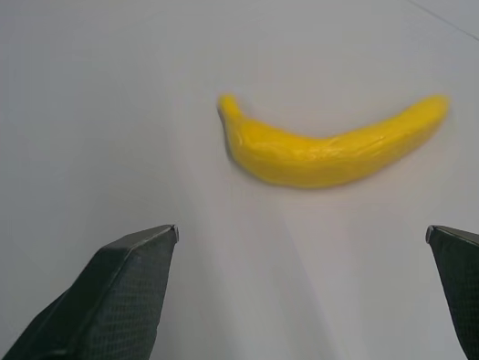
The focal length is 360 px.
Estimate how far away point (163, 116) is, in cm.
24.3
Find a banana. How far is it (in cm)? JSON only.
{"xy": [329, 151], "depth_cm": 20.3}
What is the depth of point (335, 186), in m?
0.223
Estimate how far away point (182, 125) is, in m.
0.240
